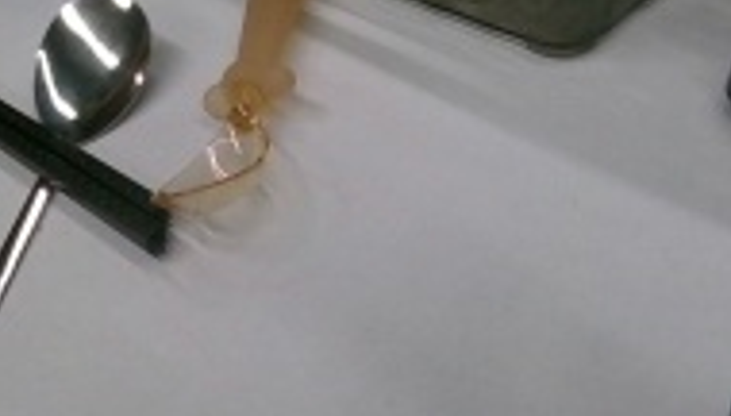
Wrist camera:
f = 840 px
(1) Depth of pixel <294, 25> from the viewer?
Solution: I'd say 9.9 inches.
(2) Depth of pixel <201, 179> from the viewer?
Solution: I'd say 8.3 inches.
(3) Depth of pixel <548, 186> from the viewer?
Solution: I'd say 7.8 inches.
(4) Depth of pixel <671, 217> from the viewer?
Solution: I'd say 7.4 inches.
